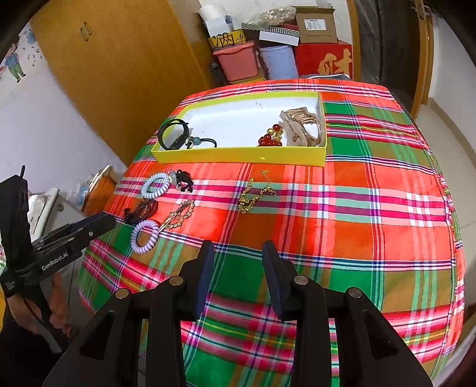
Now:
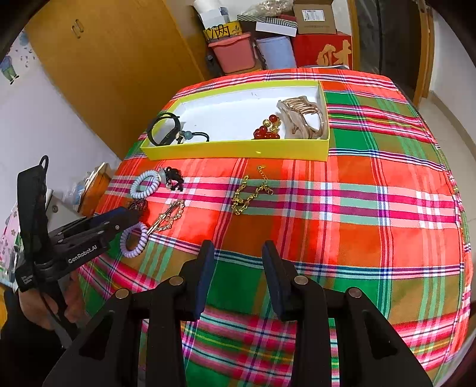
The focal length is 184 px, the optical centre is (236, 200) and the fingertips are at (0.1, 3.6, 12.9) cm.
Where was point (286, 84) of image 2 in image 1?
[288, 95]
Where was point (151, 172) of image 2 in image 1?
[161, 174]
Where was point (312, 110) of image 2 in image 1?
[311, 120]
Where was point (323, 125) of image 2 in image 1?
[321, 134]
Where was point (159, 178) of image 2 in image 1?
[170, 180]
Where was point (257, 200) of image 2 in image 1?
[262, 201]
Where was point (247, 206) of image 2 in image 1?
[252, 205]
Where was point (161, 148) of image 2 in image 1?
[171, 152]
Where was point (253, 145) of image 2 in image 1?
[258, 151]
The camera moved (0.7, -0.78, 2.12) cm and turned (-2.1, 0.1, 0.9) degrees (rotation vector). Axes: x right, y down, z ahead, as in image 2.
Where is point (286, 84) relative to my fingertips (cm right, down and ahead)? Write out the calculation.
Same point in image 1: (288, 95)
Lens distortion: too large to triangulate
Estimated depth ≈ 25.1 cm
Right of the camera ≈ 8.1 cm
Down from the camera ≈ -18.9 cm
Offset = (right, down, depth) − fingertips = (8.1, -18.9, 25.1) − (0.1, 3.6, 12.9) = (8.0, -22.5, 12.2) cm
Is that point where the fingertips would close? no
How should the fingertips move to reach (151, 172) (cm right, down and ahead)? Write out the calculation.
Same point in image 1: (161, 174)
Lens distortion: small
With the camera's turn undone = (161, 174) rotated by (2.1, -0.1, -0.9) degrees = (160, 168)
Parallax in x = 160 − 151 = 9 px, too small to triangulate
Estimated depth ≈ 26.0 cm
Right of the camera ≈ -13.2 cm
Down from the camera ≈ -4.3 cm
Offset = (right, down, depth) − fingertips = (-13.2, -4.3, 26.0) − (0.1, 3.6, 12.9) = (-13.3, -7.9, 13.1) cm
Is that point where the fingertips would close? no
